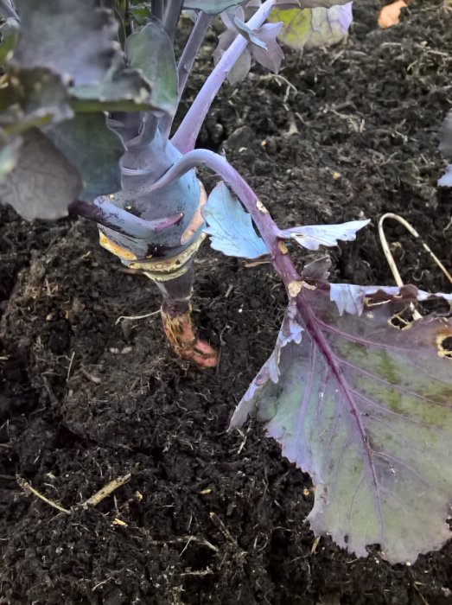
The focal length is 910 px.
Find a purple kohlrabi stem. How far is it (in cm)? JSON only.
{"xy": [245, 200], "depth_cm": 56.7}
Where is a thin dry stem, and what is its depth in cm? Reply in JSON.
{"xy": [107, 490], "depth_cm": 72.8}
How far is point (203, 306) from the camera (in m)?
0.826
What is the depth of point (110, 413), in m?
0.761
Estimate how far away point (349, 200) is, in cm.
88.6
